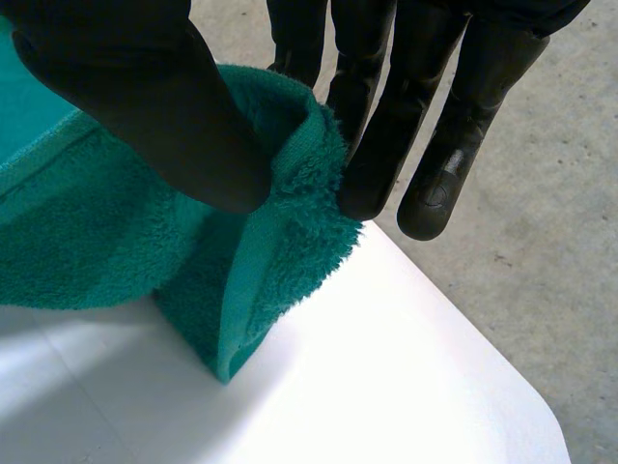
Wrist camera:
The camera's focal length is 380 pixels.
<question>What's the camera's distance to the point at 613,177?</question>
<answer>521 millimeters.</answer>
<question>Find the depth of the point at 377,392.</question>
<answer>330 millimeters.</answer>
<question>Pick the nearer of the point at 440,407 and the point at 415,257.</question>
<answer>The point at 440,407.</answer>
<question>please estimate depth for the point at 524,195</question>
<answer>570 millimeters.</answer>
